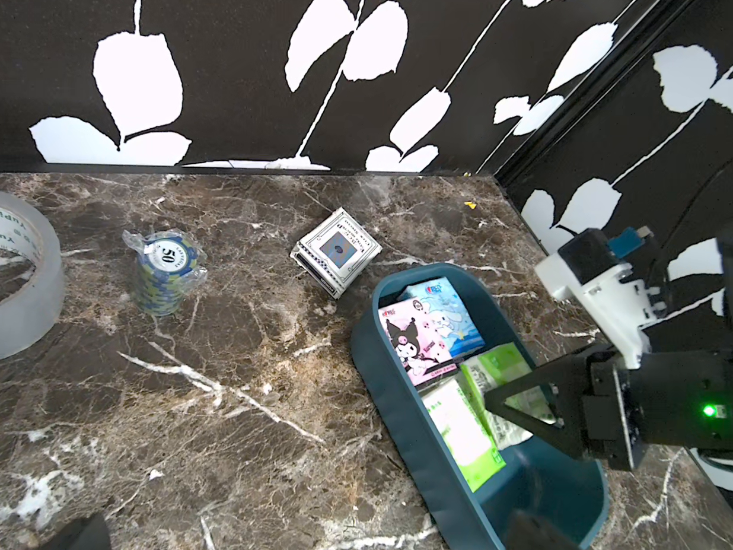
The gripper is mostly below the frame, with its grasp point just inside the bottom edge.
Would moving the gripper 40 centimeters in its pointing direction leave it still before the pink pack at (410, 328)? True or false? False
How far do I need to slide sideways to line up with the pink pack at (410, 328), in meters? Right: 0.082 meters
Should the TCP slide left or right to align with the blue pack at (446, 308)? Right
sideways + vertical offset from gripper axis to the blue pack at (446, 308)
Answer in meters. Right: 0.125 meters, down: 0.084 meters
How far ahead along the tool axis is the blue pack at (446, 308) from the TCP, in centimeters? 27.9 centimeters
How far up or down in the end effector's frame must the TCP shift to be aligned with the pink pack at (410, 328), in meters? Down: 0.082 meters
